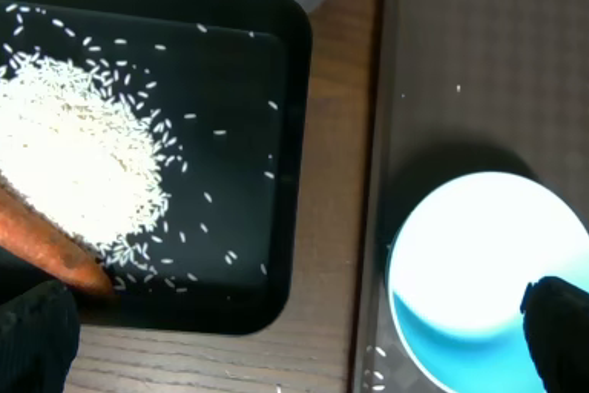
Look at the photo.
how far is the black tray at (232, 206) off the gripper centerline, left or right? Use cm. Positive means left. 3.8
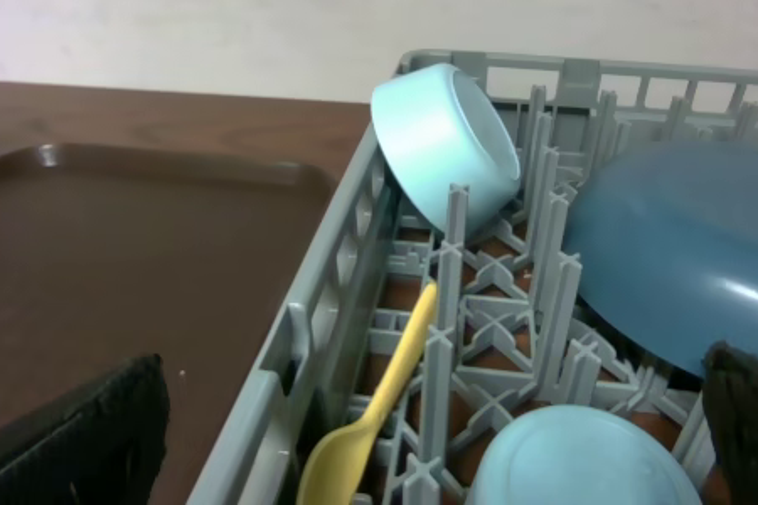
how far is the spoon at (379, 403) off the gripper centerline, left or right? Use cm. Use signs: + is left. 2.1
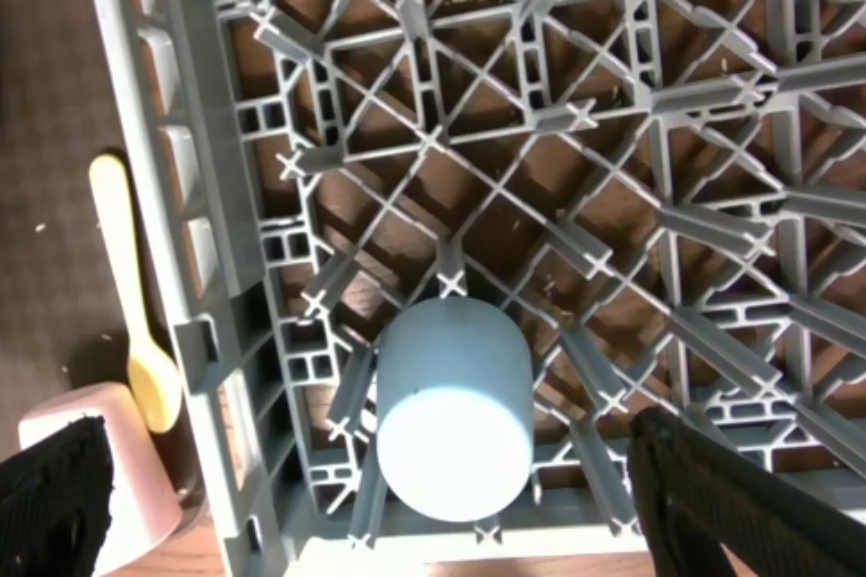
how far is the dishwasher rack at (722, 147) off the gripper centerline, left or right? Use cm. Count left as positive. -16.5
